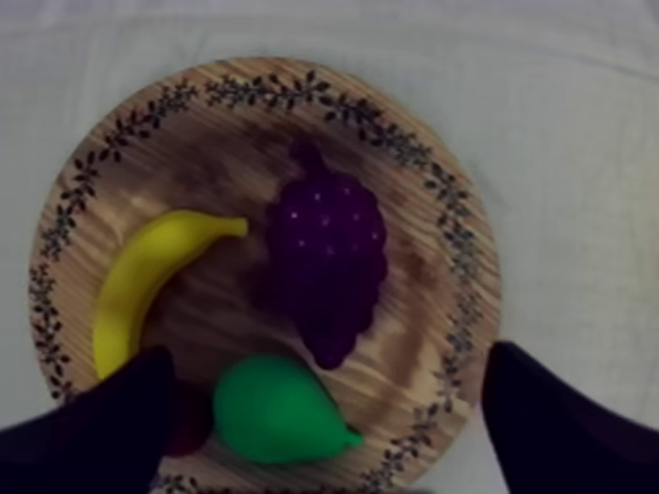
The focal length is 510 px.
Q1. distance from camera to point [463, 347]? Reply in plain English.
A1. Maybe 0.303 meters.

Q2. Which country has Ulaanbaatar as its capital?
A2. Mongolia

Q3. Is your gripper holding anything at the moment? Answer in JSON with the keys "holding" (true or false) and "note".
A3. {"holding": false, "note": "the dark fingers are wide apart with nothing clamped between them"}

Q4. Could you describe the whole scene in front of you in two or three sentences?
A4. A round wooden plate with a dark leafy pattern around its rim sits on a pale, cloth-like surface. On it are a yellow banana, a purple bunch of grapes, a green pear-shaped fruit and a dark red item partly hidden by a gripper finger. The picture is dim, and the two dark fingers reach in from the lower corners.

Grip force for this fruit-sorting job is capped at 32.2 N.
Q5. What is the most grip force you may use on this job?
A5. You may use at most 32.2 N.

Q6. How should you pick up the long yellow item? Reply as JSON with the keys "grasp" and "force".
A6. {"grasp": "close the fingers across the middle of its curved body, from either side", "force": "gentle"}

